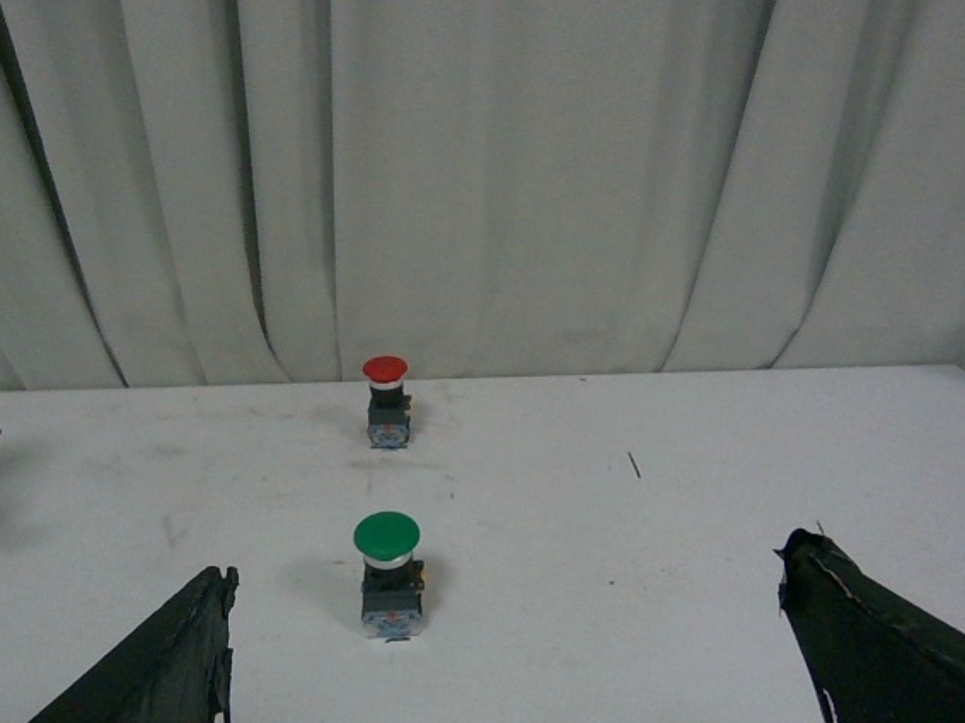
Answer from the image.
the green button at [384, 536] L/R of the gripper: left
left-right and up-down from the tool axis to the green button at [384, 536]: left by 3.2 cm and down by 18.4 cm
